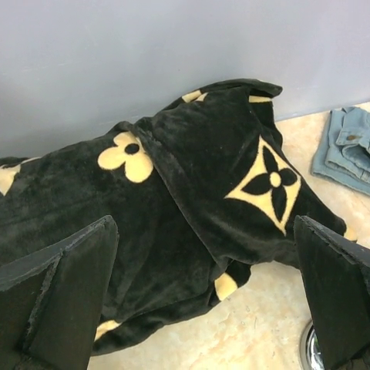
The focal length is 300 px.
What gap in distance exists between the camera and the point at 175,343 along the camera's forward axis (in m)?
0.500

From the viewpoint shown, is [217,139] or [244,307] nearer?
[217,139]

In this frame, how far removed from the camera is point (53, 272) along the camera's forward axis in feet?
0.296

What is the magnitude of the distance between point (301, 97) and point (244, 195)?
0.421 m

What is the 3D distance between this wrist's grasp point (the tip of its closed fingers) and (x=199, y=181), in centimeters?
27.1

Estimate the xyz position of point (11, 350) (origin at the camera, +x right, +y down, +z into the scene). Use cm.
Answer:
(-4.1, 3.9, 7.4)

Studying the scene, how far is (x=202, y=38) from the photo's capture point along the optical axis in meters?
0.526

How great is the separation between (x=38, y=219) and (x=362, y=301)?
0.385 metres

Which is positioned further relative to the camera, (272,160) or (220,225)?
(272,160)

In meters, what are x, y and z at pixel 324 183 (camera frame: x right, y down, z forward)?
(0.316, -0.004, 0.660)

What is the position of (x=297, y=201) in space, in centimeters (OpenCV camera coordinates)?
(16.9, 2.5, 43.9)

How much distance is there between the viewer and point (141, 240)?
391 millimetres

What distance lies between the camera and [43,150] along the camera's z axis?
0.636m

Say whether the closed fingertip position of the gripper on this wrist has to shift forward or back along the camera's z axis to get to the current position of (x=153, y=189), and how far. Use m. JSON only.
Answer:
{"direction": "forward", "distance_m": 0.260}

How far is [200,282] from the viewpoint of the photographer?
430 mm

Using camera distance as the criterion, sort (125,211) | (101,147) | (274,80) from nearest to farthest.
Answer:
(125,211), (101,147), (274,80)

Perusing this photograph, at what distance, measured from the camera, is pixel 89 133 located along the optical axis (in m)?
0.636

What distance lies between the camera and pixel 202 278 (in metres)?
0.428

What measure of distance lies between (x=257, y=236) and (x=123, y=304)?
0.671 ft

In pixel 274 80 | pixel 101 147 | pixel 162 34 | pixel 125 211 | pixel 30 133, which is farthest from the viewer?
pixel 274 80

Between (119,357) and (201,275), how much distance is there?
0.208 m

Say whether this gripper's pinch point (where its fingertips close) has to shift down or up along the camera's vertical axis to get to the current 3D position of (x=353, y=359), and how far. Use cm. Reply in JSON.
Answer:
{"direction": "down", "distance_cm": 3.3}

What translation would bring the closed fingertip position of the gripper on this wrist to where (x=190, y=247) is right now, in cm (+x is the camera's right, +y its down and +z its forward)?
(-0.3, 6.5, 26.0)

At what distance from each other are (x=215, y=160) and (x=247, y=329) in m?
0.300

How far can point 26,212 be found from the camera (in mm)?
395

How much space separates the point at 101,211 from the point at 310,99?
1.950 ft

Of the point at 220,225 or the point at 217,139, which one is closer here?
the point at 220,225
